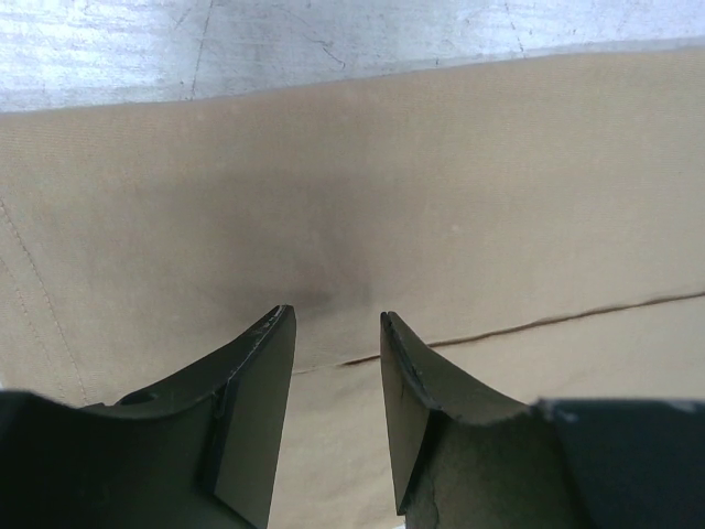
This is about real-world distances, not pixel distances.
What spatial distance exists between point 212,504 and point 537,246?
15.4cm

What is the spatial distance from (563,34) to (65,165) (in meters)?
0.168

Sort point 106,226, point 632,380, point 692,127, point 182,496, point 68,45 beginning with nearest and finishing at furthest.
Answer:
point 182,496 → point 68,45 → point 106,226 → point 692,127 → point 632,380

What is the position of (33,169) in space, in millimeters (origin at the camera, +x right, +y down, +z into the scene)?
(-92, -29, 124)

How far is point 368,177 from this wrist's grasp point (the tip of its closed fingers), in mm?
51

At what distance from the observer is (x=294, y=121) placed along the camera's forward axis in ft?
0.453

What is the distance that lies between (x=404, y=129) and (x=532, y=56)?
0.170ft

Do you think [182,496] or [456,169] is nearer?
[182,496]

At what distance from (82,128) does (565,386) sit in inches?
9.27

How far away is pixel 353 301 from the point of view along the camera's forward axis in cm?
16.9

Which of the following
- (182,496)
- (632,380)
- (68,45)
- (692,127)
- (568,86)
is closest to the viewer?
(182,496)

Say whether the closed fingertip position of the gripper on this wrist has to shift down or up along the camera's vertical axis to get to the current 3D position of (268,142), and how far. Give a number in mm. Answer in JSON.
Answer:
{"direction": "up", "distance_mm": 58}

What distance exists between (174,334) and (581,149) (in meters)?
0.172

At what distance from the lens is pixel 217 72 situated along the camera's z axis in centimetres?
12.7

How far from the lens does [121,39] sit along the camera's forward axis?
0.385 ft

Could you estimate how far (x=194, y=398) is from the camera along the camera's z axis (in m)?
0.073

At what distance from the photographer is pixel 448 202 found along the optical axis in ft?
0.534

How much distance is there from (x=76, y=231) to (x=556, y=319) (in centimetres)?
19.4

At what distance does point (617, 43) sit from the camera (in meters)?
0.156

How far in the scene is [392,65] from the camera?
13.9 centimetres

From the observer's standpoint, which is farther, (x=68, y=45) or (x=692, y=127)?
(x=692, y=127)

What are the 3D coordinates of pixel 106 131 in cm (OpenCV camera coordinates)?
(-7.1, -4.0, 12.5)

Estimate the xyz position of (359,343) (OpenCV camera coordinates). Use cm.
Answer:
(0.4, 3.0, 17.8)

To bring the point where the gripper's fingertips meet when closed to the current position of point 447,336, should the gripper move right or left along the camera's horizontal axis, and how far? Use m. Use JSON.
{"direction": "right", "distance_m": 0.047}

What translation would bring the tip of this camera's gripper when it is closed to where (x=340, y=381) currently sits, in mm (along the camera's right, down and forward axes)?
(1, 32, 39)

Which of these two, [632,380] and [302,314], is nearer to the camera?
[302,314]

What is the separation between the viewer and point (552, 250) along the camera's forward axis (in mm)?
181
